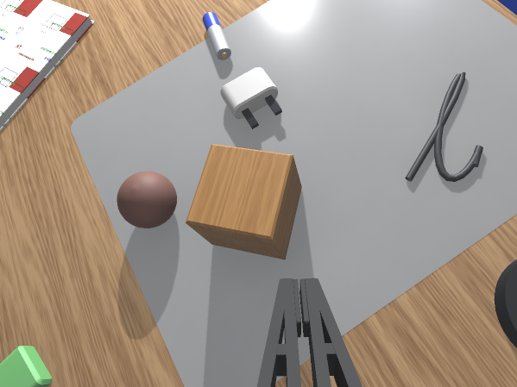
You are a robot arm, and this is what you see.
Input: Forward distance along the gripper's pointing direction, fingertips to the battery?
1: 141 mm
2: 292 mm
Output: 2
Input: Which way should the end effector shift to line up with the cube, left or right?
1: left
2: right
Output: 1
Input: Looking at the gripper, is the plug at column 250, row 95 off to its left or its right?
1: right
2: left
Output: 2
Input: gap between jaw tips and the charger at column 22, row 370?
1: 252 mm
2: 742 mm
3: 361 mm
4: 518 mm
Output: 1
